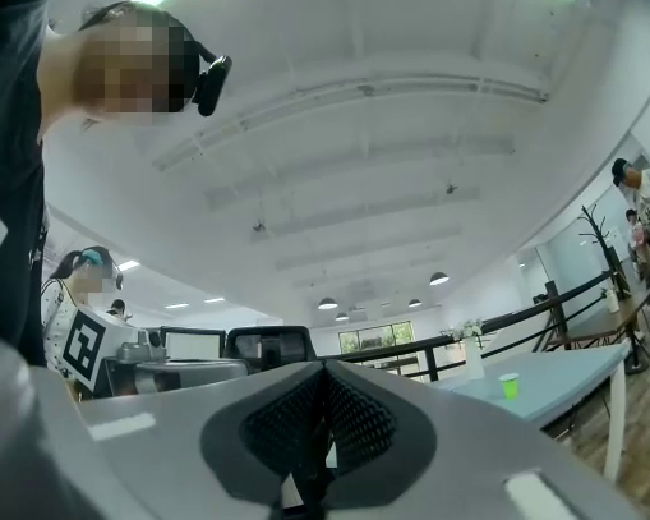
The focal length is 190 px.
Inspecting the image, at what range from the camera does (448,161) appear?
3.145m

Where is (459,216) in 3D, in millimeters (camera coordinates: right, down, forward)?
(3711, -1234, 4704)

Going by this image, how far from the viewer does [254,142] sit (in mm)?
2474

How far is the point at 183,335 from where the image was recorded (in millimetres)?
1049

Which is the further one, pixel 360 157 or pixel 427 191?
pixel 427 191

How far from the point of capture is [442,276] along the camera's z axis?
4.735m

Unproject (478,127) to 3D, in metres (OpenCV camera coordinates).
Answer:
(2.559, -2.260, 2.388)

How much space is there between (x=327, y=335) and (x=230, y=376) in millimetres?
8194

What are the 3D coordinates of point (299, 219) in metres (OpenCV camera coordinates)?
(-0.583, -0.939, 4.366)

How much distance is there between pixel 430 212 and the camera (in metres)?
4.563

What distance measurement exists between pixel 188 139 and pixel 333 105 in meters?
1.874

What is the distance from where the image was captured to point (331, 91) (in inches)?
70.17

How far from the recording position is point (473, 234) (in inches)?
183.57

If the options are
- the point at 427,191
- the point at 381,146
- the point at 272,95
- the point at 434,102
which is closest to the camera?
the point at 272,95

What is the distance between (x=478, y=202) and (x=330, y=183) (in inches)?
152.75

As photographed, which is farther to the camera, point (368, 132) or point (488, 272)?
point (488, 272)

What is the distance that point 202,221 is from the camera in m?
3.255

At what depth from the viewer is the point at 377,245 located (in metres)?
5.604

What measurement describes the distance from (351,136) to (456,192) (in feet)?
10.070

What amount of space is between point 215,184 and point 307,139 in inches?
68.47

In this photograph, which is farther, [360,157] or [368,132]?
[360,157]

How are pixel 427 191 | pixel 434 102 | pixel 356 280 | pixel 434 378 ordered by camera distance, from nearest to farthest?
pixel 434 378 → pixel 434 102 → pixel 427 191 → pixel 356 280

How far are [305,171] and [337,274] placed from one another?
4.163m
